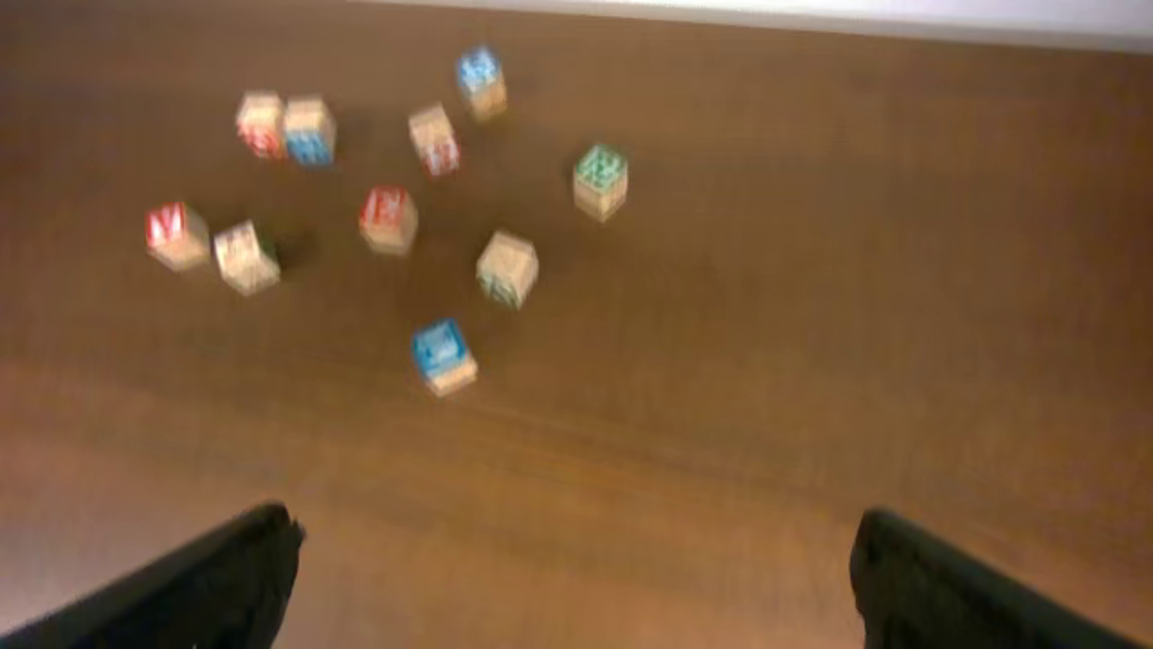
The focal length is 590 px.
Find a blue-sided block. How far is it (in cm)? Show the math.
Location: (478, 69)
Endpoints: (458, 81), (495, 59)
Size in the image = sqrt((495 - 458)**2 + (81 - 59)**2) = 43 px
Physical size ~ 3.6 cm
Depth = focal length * physical size / size in the image = 590 * 3.6 / 43 = 49.4 cm
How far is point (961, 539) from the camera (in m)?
0.33
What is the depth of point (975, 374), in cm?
36.9
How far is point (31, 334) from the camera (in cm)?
45.1
